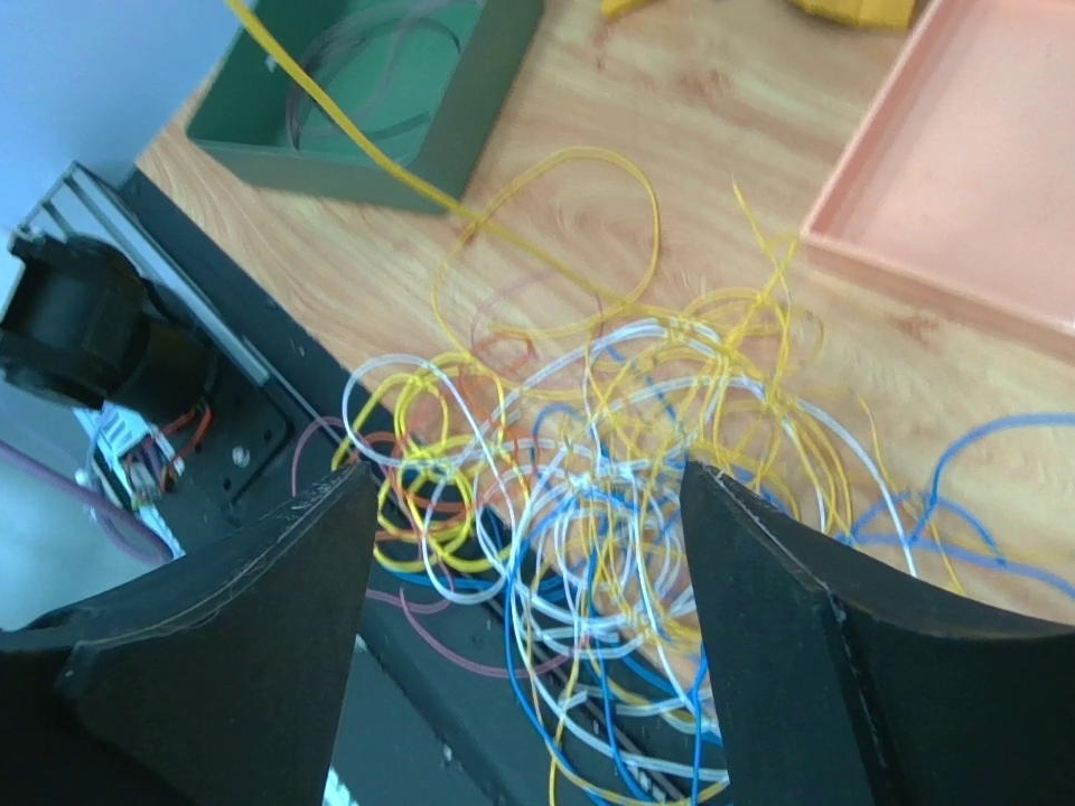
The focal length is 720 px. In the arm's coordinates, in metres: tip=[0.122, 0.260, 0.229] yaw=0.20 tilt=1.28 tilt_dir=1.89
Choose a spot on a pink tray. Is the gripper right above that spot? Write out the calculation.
Pink tray: pixel (1036, 199)
Going straight down, the gripper lands at: (696, 594)
Offset right in the image ≈ 0.176 m
Offset up in the image ≈ 0.173 m
Image right, in the arm's axes = (cos(yaw), sin(yaw)) = (cos(0.20), sin(0.20)) = (0.980, 0.199)
Image up, in the arm's axes = (-sin(yaw), cos(yaw)) = (-0.199, 0.980)
Move = offset right × image right + offset up × image up = 0.176 × (0.980, 0.199) + 0.173 × (-0.199, 0.980) = (0.138, 0.205) m
Goal = tip + move = (0.122, 0.260) + (0.138, 0.205) = (0.260, 0.465) m
Length of the move = √(0.138² + 0.205²) = 0.247 m
Lined up (within 0.02 m)? 0.247 ≥ 0.02, so no
